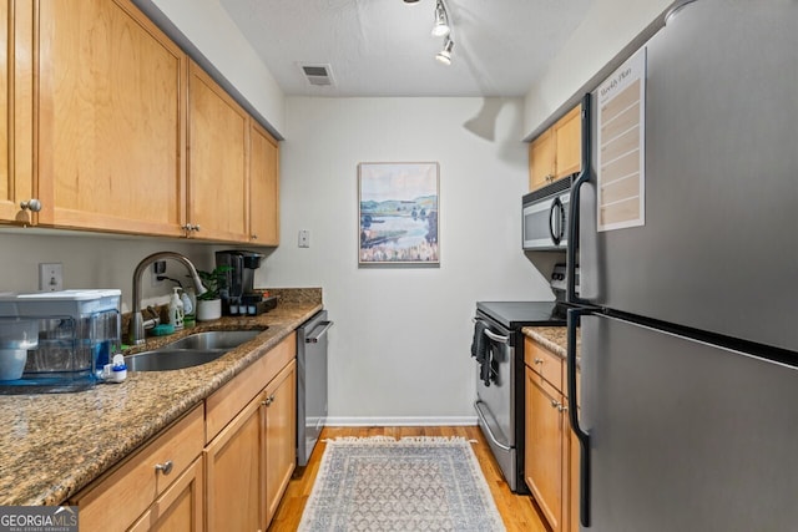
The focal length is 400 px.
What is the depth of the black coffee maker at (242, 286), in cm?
241.4
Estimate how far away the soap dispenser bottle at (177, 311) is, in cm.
197.4
